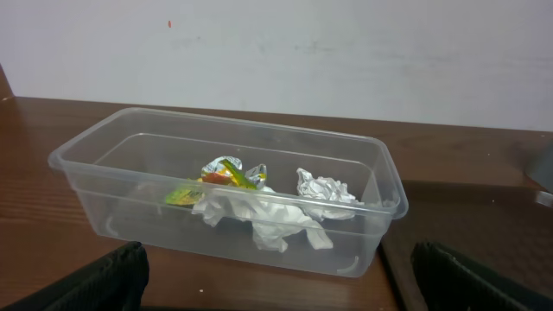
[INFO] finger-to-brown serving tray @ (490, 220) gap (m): 0.388
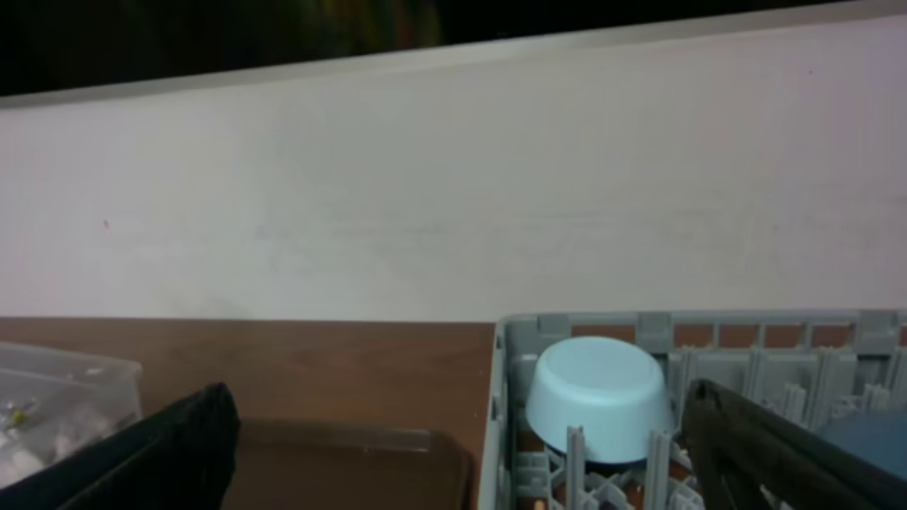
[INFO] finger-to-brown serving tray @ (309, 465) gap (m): 0.387
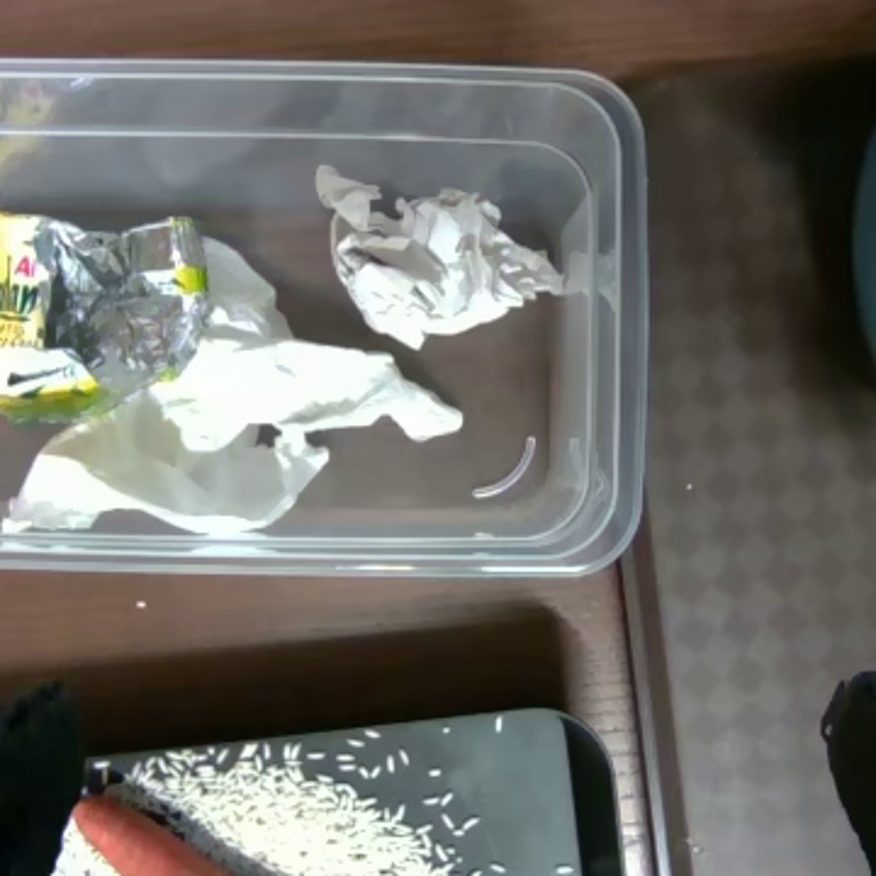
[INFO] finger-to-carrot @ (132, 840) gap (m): 0.242
